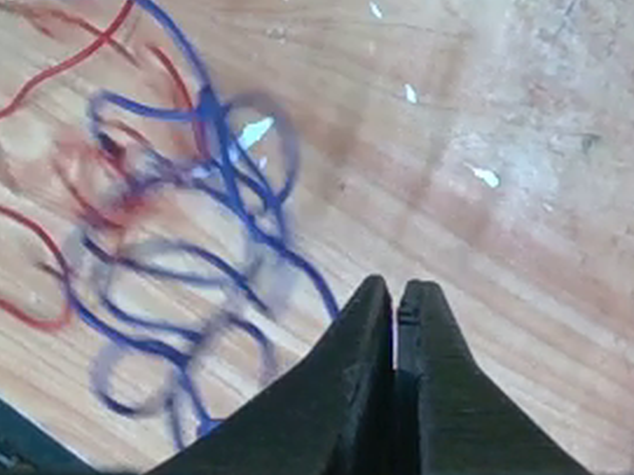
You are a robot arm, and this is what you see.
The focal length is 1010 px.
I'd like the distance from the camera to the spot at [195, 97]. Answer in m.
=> approx. 0.265 m
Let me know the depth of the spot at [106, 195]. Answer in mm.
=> approx. 288 mm
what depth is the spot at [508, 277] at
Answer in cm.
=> approx. 22.9 cm
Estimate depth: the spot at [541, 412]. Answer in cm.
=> approx. 23.1 cm
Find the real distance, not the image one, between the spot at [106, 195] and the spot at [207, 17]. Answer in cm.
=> approx. 6.1 cm
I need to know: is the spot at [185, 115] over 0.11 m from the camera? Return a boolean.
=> true
